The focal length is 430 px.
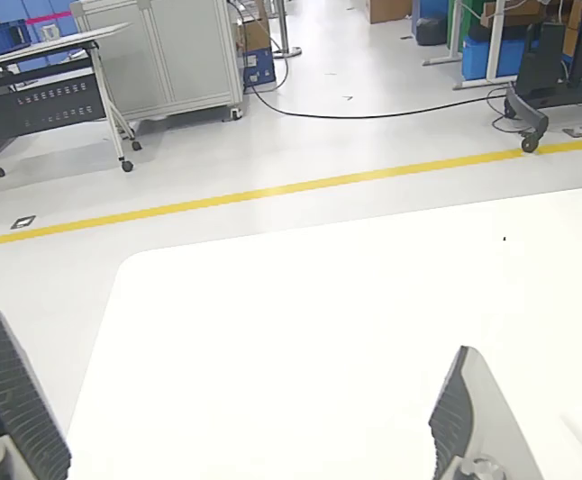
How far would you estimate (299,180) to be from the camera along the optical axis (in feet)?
7.191

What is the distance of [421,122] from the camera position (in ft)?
8.584

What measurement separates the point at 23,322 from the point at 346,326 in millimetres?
1537

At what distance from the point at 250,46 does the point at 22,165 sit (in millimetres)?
1913

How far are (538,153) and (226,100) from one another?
1800mm

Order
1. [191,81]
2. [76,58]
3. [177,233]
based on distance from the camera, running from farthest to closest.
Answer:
[191,81]
[76,58]
[177,233]

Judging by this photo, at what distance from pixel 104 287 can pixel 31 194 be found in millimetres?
1179

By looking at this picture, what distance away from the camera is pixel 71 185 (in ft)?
8.004

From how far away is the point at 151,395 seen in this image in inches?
13.30

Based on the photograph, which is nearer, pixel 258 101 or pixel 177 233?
pixel 177 233

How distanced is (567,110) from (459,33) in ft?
4.388

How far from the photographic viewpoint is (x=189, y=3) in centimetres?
265.6

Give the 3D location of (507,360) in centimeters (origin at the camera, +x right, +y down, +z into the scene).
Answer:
(17.0, 9.3, 33.7)

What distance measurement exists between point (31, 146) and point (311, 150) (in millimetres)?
2090

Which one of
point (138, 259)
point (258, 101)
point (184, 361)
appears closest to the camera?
point (184, 361)

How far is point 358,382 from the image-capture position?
33.2 centimetres

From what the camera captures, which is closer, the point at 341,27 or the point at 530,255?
the point at 530,255

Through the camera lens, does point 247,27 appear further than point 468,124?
Yes

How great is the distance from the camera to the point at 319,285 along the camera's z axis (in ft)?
1.412

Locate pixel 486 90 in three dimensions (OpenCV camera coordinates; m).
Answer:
(1.173, -0.888, 2.901)

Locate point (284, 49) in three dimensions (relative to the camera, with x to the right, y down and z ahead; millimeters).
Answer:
(-76, -1767, 4432)

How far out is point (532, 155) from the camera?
216.2 cm

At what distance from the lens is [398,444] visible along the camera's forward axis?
0.287 m
